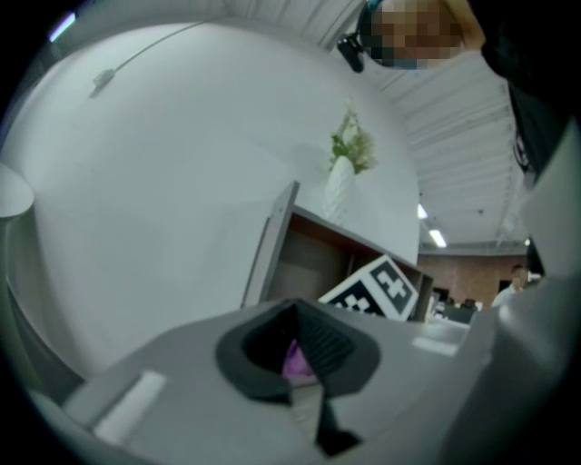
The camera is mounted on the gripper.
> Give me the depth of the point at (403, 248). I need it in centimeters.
62.3 centimeters.
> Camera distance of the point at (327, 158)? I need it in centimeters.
43.8 centimeters.
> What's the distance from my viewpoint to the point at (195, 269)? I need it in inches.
10.7 inches.
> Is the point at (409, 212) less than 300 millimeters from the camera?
No.
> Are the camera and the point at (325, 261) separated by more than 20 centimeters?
Yes.
